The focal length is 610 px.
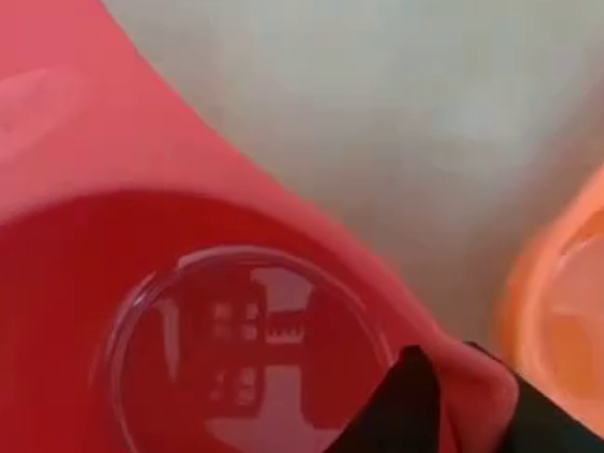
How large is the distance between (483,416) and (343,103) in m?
0.069

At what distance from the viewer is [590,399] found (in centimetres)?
12.7

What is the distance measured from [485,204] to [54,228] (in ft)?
0.282

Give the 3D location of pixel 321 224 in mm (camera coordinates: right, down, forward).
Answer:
(4, 0, 125)

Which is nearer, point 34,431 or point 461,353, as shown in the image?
point 461,353

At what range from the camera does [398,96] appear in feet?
0.394

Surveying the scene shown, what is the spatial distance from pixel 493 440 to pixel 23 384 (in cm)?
10.0

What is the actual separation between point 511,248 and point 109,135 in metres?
0.084

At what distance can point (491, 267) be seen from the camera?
12.1cm

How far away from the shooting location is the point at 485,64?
0.119 metres

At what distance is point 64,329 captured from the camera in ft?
0.432

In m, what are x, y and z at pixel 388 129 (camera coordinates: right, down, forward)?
(0.017, -0.019, 0.121)

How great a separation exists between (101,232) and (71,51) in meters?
0.036

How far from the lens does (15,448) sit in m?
0.126

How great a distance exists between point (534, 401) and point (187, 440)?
8.3 centimetres

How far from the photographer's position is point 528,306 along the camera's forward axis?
0.120 meters

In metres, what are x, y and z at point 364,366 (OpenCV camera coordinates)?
(0.014, 0.030, 0.128)

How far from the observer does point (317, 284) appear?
129 mm

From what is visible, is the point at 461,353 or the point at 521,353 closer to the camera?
the point at 461,353

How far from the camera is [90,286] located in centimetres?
13.1

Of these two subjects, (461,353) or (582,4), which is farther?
(582,4)
